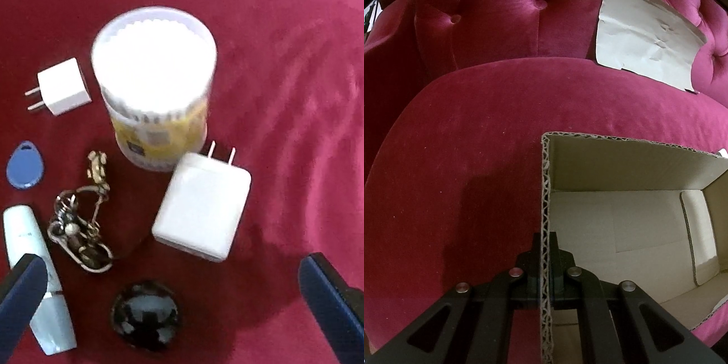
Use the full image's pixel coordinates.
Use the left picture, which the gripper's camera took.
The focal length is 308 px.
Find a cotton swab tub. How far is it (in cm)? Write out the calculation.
Pixel: (156, 85)
Edges: (105, 106), (214, 70)
Apparent size = √((214 - 105)² + (106 - 70)²) = 115 px
Actual size ≈ 5.2 cm
Depth = focal length × actual size / apparent size = 308 × 5.2 / 115 = 13.9 cm
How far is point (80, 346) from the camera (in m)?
0.152
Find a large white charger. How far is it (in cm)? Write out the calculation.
Pixel: (204, 213)
Edges: (186, 252), (219, 160)
Apparent size = √((219 - 186)² + (252 - 160)²) = 98 px
Actual size ≈ 5.3 cm
Depth = focal length × actual size / apparent size = 308 × 5.3 / 98 = 16.7 cm
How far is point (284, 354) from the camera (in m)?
0.153
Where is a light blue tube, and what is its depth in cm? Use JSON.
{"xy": [55, 323], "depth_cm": 13.9}
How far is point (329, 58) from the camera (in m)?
0.234
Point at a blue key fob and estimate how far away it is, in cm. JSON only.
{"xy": [25, 165], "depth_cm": 18.9}
